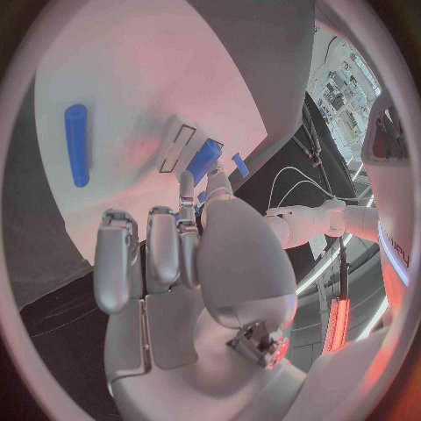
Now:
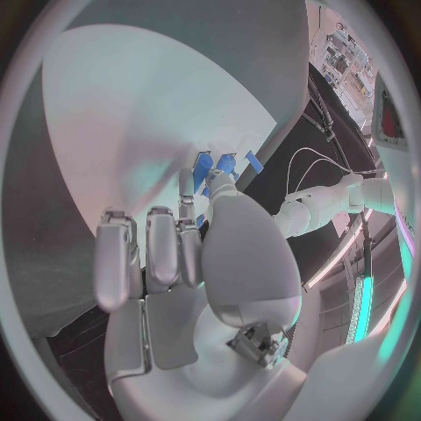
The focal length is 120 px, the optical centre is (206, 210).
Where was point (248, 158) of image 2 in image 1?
[236, 161]
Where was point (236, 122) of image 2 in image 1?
[228, 112]
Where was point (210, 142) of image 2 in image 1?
[197, 123]
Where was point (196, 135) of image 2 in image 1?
[183, 108]
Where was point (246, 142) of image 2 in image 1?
[234, 141]
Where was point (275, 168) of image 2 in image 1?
[260, 182]
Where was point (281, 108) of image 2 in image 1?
[275, 119]
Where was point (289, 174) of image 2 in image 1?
[273, 189]
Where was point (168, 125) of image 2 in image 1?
[155, 83]
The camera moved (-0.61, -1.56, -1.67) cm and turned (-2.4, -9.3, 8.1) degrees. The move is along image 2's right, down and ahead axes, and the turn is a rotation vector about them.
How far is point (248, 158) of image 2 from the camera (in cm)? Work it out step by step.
Match in image 1: (236, 161)
Lens distortion: too large to triangulate
Depth ≈ 23.4 cm
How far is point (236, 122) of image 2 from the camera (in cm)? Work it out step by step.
Match in image 1: (228, 112)
Lens distortion: too large to triangulate
Depth ≈ 13.4 cm
